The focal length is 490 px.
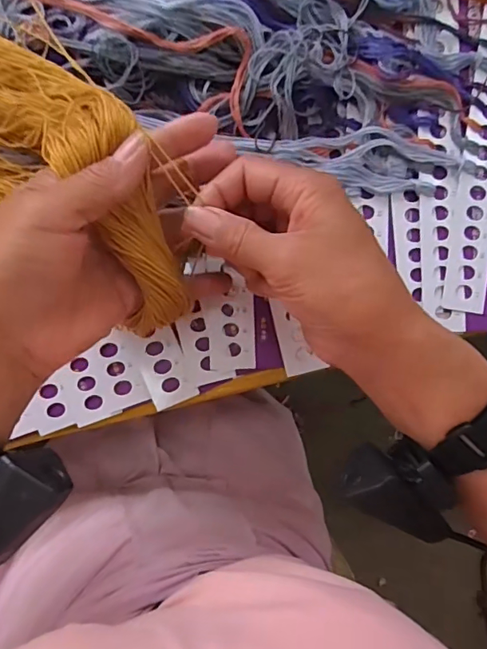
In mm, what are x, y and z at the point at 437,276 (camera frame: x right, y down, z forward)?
(133, -30, 335)

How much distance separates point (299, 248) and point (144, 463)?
25.6 cm

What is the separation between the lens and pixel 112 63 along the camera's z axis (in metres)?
0.316

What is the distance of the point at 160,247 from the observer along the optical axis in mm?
272

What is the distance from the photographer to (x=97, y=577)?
0.303 m

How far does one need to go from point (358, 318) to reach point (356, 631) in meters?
0.139

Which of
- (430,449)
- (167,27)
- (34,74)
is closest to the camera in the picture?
(430,449)

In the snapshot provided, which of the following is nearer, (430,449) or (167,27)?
(430,449)

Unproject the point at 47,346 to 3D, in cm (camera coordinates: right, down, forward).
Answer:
(-9.4, 1.3, 23.9)

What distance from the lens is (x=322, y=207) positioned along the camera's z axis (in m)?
0.244

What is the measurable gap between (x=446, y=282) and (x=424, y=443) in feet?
0.415

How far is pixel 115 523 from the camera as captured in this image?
1.097 feet

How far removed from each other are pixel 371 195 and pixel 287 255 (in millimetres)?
132

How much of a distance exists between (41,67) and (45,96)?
0.018m

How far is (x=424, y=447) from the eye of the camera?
258 mm

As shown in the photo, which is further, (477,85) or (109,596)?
(477,85)

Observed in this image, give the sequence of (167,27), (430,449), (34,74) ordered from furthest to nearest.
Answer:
(167,27)
(34,74)
(430,449)

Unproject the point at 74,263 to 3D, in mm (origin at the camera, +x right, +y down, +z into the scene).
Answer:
(-78, -26, 234)

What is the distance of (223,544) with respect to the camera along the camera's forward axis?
0.330 m

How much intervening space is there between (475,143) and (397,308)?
0.183 m

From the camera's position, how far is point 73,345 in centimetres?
25.1

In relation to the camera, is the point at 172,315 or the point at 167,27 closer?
the point at 172,315

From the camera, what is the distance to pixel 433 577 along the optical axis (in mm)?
897
